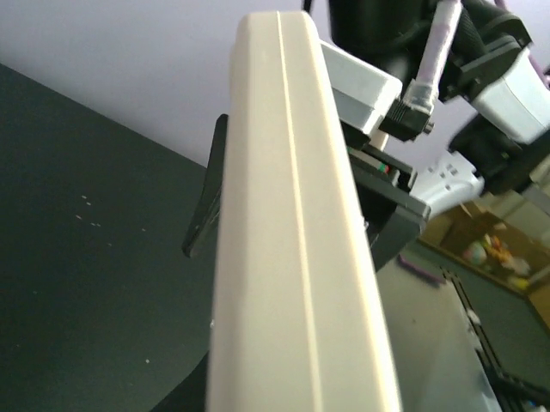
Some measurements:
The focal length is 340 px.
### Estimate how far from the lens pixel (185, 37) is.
62.1 cm

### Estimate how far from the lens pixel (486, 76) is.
23.1 cm

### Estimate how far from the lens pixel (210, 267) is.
51.6 cm

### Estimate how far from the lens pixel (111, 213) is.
49.0 cm

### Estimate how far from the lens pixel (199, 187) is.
64.0 cm

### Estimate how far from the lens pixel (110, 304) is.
39.6 cm

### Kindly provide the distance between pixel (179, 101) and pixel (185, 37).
12.5 cm

